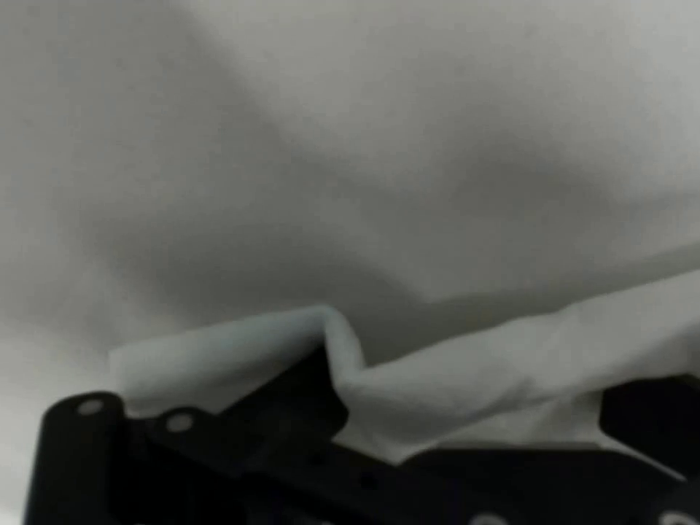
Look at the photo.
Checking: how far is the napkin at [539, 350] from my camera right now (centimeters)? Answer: 12.1 centimetres
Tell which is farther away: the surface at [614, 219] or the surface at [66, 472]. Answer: the surface at [614, 219]
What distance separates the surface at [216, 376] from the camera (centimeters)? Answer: 12.8 centimetres
